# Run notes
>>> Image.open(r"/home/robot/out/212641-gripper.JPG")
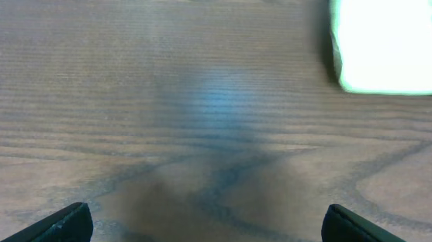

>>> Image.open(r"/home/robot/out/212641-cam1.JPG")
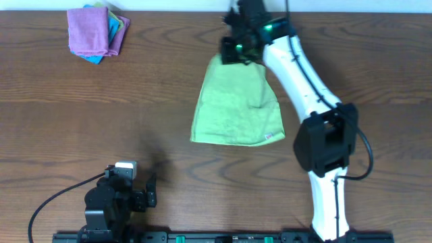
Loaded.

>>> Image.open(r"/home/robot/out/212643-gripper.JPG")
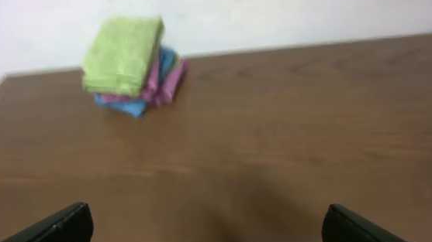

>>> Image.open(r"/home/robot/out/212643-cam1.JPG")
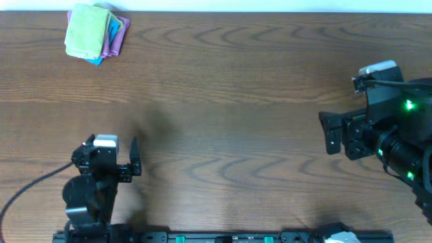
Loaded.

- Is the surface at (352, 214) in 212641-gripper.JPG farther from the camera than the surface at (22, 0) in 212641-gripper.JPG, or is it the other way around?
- The surface at (22, 0) in 212641-gripper.JPG is further away.
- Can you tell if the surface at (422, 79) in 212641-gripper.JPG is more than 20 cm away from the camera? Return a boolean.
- true
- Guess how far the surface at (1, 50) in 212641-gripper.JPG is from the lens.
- That's 22 cm.
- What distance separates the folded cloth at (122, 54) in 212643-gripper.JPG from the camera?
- The folded cloth at (122, 54) in 212643-gripper.JPG sits about 41 cm away.
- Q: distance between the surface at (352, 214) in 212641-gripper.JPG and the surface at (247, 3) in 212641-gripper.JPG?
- I get 27 cm.
